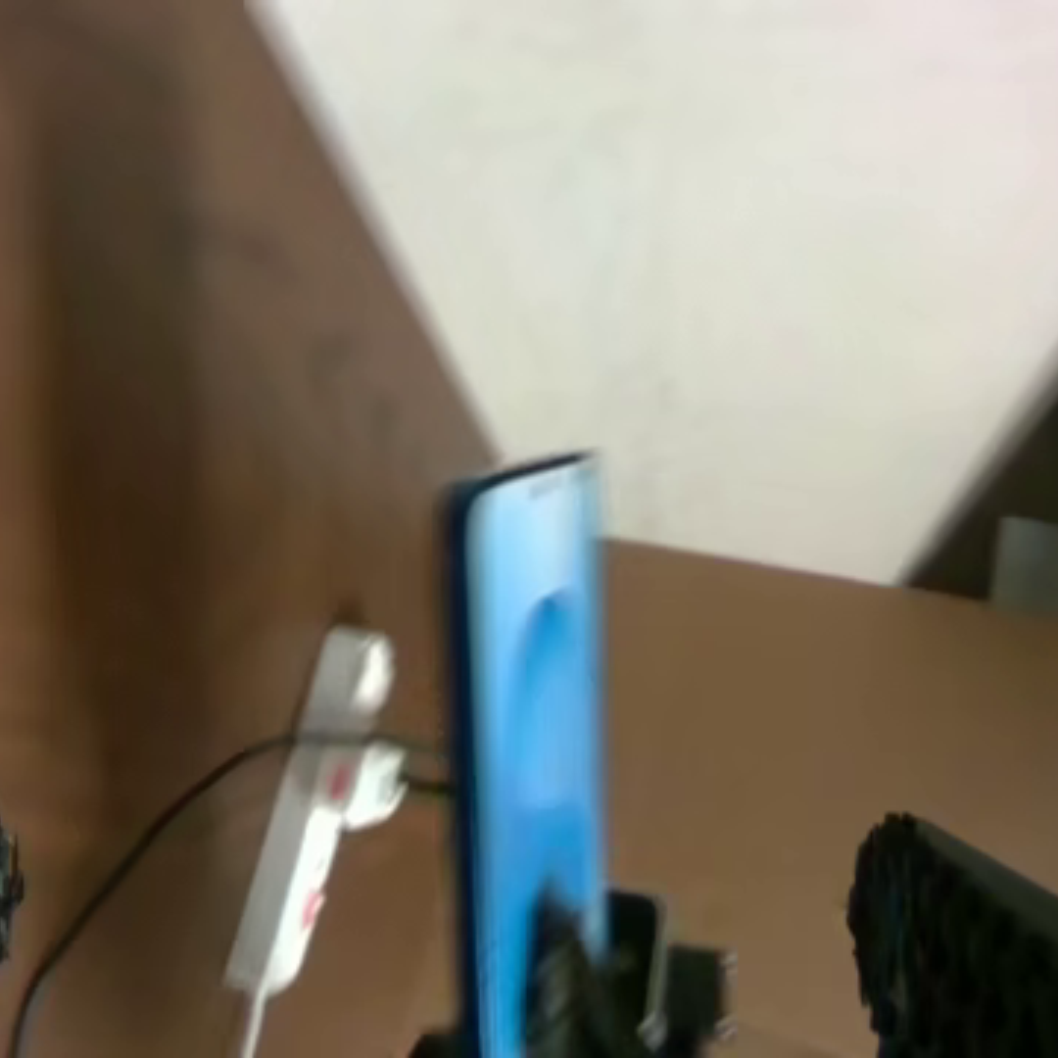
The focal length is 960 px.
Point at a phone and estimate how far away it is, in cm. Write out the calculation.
Pixel: (527, 512)
Edges: (523, 469), (530, 965)
Size in pixels = √((530 - 523)² + (965 - 469)²) = 496 px
True size ≈ 10.8 cm
Depth = focal length · true size / size in pixels = 960 · 10.8 / 496 = 20.9 cm
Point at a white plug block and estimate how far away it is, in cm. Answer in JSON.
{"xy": [351, 689], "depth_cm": 56.2}
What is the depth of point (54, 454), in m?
0.327
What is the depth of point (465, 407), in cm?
74.2
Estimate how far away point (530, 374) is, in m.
0.671
